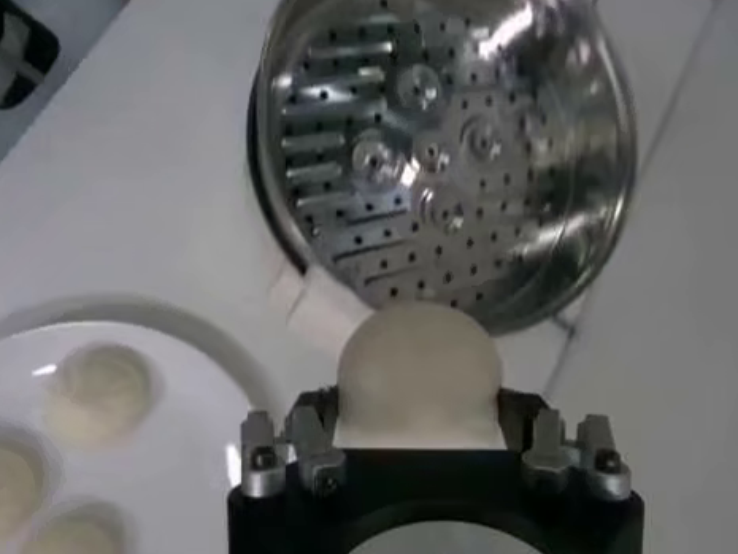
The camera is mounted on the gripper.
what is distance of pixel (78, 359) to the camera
18.2 in.
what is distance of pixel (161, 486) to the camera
19.1 in.
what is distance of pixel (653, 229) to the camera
24.5 in.
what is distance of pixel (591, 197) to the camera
16.8 in.
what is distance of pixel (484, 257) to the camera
17.6 in.
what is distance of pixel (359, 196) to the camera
16.3 in.
